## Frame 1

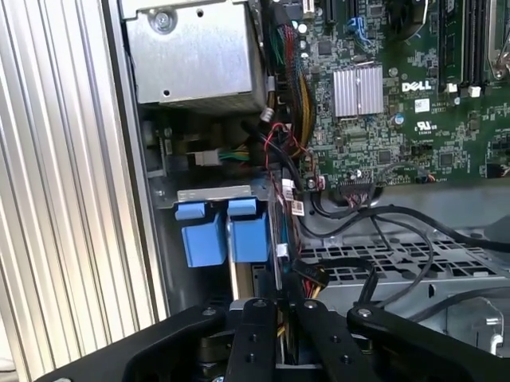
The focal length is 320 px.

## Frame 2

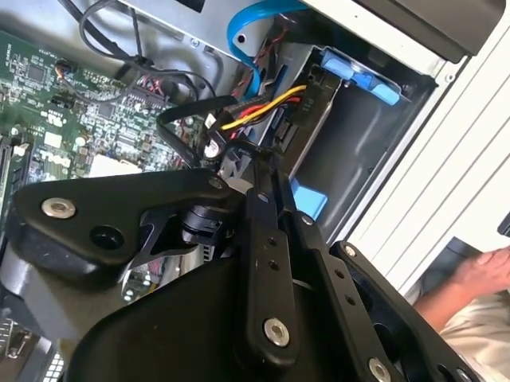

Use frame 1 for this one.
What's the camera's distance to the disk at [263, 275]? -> 20.0 centimeters
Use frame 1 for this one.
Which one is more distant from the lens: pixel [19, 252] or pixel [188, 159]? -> pixel [19, 252]
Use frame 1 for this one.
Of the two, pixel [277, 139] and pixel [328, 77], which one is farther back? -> pixel [328, 77]
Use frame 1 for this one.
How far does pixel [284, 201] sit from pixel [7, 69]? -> 34.3 centimeters
